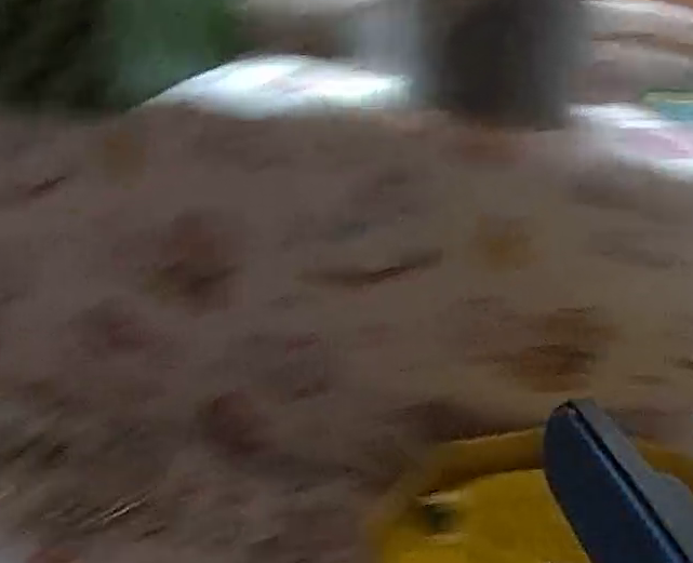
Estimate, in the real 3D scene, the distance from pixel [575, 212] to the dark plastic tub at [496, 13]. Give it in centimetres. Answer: around 6.7 centimetres
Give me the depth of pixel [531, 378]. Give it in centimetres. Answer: around 22.6 centimetres
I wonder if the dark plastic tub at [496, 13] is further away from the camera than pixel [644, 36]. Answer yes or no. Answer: no
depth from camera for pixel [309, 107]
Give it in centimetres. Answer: around 20.5 centimetres
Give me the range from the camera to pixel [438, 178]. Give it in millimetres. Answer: around 199 millimetres
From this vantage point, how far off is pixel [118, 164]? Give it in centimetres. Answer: around 21.7 centimetres
